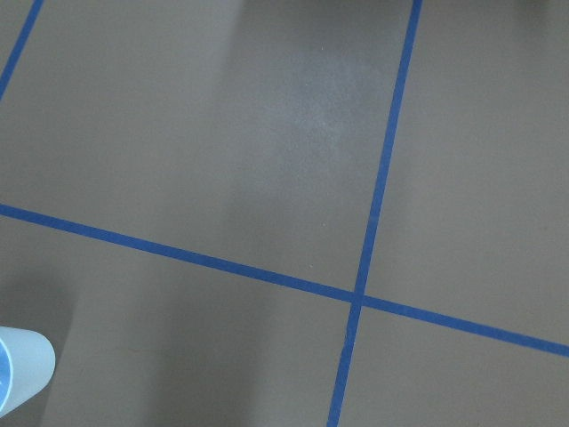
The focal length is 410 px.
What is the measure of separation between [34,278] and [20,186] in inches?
3.64

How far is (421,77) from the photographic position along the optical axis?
44.1 centimetres

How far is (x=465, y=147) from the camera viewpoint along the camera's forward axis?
427 millimetres

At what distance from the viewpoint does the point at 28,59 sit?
16.80 inches

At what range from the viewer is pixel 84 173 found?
0.405 m

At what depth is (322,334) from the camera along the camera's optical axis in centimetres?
38.3

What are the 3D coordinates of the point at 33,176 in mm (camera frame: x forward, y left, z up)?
(402, 247, 35)

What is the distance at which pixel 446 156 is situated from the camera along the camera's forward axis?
0.424m

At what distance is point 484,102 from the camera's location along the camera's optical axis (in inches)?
17.25

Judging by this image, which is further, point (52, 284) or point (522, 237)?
point (522, 237)

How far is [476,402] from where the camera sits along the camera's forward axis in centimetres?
37.7

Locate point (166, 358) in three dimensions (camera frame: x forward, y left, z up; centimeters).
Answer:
(37.3, 10.7, -13.4)

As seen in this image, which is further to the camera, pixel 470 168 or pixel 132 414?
pixel 470 168

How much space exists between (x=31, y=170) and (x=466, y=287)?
44.1 centimetres

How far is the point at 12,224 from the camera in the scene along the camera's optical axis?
39.2cm

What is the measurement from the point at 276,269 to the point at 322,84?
0.200m

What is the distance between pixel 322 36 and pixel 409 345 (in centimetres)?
33.1

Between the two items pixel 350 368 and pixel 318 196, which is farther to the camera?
pixel 318 196

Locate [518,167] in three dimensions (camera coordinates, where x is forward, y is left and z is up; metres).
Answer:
(0.425, -0.243, 0.046)

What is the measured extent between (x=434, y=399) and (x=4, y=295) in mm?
409

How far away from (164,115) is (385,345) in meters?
0.315
